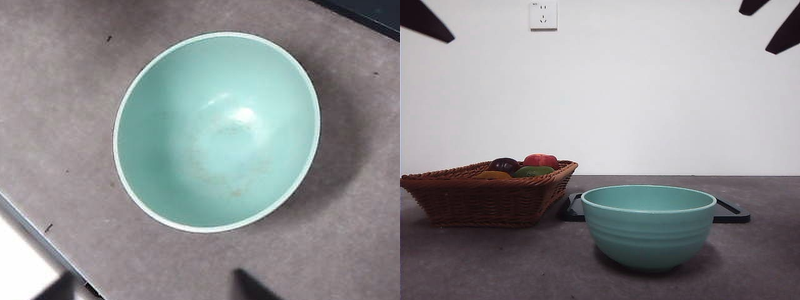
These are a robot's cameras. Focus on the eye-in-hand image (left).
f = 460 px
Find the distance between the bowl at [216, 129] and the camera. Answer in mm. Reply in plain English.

The bowl at [216, 129] sits about 315 millimeters away.

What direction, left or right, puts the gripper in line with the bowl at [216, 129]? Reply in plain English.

Right.

